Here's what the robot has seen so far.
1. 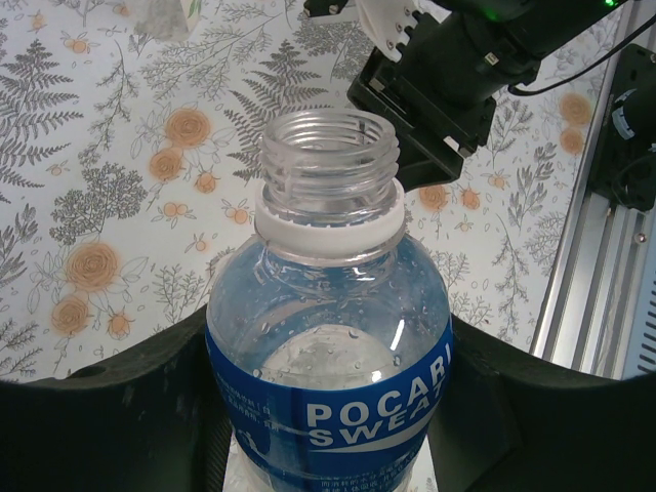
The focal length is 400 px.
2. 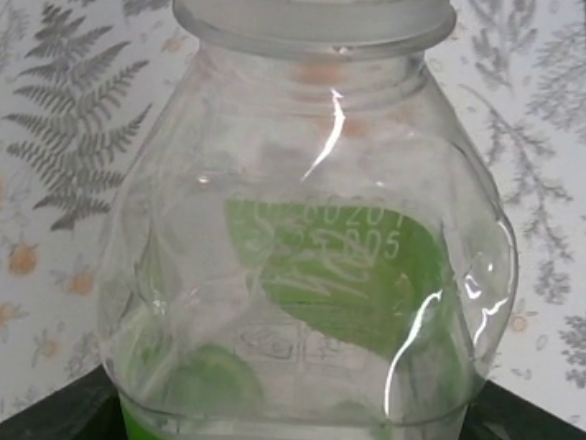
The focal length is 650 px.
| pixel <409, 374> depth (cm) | 7.8 |
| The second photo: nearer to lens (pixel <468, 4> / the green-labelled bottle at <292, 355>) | green-labelled bottle at <292, 355> |
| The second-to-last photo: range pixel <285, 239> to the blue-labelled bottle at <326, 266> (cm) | 1.2 |
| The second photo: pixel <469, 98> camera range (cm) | 36.6 |
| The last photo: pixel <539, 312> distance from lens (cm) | 33.1 |
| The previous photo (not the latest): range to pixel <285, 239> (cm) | 9.9 |
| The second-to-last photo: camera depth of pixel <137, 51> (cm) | 38.1 |
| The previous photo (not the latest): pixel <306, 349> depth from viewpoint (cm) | 9.6 |
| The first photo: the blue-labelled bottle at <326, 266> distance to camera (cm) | 10.0 |
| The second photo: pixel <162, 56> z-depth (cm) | 40.8 |
